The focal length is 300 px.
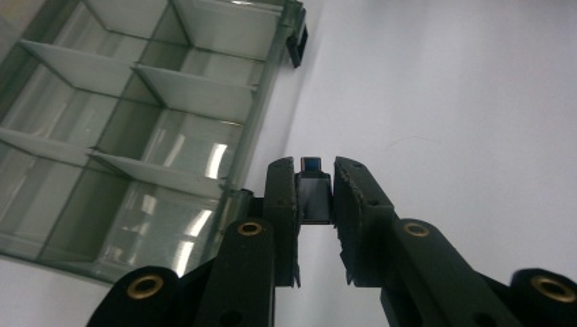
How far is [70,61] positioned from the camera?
0.159m

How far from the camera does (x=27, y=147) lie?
6.17 inches

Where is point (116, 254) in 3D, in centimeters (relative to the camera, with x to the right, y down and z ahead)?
(-9.2, 4.8, 15.6)

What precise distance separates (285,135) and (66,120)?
0.137 meters

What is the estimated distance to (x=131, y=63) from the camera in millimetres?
148

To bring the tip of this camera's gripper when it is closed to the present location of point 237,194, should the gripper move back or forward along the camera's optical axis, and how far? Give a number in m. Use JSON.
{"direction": "forward", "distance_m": 0.020}

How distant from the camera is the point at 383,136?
0.598 ft

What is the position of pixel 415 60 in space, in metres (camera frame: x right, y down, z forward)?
(0.087, -0.070, 0.201)

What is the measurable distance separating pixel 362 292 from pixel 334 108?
108 mm

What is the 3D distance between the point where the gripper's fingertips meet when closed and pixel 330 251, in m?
0.063

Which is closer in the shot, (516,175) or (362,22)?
(516,175)

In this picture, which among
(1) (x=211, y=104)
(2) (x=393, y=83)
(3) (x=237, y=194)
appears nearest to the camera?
(3) (x=237, y=194)

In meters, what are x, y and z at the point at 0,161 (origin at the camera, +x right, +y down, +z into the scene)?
(-0.159, -0.001, 0.162)

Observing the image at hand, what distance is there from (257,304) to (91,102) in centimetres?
19.3

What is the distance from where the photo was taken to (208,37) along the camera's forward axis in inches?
7.41

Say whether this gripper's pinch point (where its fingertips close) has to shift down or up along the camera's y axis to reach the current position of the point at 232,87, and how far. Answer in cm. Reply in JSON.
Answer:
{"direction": "up", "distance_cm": 4.5}

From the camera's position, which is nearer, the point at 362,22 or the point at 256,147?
the point at 256,147

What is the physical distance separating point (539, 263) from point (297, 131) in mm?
153

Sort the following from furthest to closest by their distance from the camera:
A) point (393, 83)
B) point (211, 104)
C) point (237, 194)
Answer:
point (393, 83) → point (211, 104) → point (237, 194)

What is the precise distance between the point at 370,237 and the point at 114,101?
184 millimetres

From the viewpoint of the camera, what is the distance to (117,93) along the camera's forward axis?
183 mm

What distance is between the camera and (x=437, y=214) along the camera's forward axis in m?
0.167

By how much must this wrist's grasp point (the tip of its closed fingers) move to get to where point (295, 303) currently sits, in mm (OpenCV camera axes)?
(-6, 64, 38)

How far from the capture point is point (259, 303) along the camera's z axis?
0.162 ft

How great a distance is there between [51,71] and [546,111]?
1.029ft

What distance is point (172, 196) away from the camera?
0.166m

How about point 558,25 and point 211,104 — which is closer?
point 211,104
